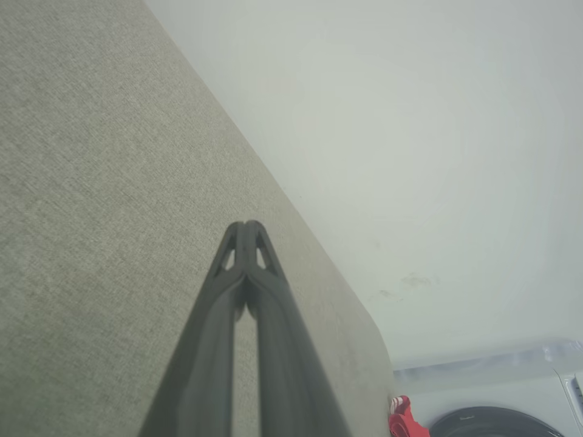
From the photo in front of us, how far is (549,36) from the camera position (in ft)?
1.668

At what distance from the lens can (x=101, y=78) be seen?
204 millimetres

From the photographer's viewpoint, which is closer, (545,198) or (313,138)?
(313,138)

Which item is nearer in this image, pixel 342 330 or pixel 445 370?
pixel 342 330

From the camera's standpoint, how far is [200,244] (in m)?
0.235

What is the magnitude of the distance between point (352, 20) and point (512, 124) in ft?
1.215

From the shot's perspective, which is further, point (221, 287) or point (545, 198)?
point (545, 198)

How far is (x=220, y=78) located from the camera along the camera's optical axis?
55.1 cm

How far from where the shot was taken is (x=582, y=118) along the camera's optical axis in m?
0.594

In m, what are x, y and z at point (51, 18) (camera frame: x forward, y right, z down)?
(0.181, -0.168, -0.141)

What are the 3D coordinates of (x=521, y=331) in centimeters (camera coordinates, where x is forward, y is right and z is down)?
(101.0, 71.9, 35.3)

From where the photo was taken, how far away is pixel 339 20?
49.5cm

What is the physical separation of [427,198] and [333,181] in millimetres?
217

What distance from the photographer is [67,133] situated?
163 millimetres

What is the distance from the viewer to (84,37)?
0.203 meters

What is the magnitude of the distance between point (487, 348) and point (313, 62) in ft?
3.572

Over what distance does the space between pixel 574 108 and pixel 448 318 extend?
657mm

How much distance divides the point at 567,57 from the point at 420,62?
245mm

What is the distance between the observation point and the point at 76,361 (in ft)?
0.431

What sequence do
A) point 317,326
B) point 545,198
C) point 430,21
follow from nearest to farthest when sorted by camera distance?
1. point 317,326
2. point 430,21
3. point 545,198

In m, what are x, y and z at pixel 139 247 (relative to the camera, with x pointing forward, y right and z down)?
(0.182, -0.097, 0.019)

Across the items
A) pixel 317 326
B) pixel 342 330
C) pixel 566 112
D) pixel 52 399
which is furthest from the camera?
pixel 566 112

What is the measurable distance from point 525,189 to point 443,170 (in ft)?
0.624
